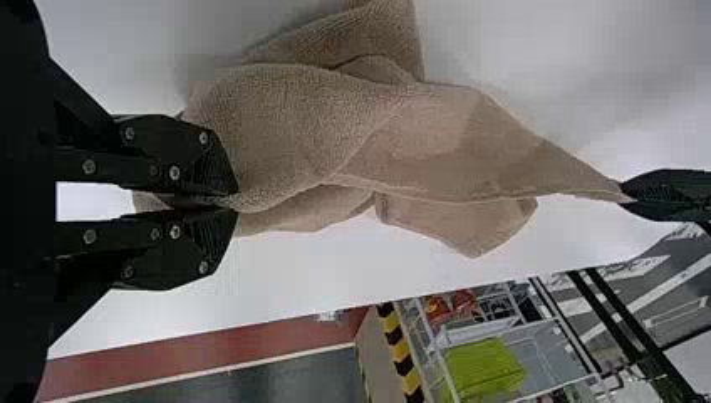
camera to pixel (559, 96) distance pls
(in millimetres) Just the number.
385
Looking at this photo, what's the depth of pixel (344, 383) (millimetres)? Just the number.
4096
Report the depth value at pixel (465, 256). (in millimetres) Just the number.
607
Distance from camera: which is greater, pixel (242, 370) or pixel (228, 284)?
pixel (242, 370)
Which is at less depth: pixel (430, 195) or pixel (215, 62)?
pixel (215, 62)
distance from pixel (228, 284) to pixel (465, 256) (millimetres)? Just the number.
371
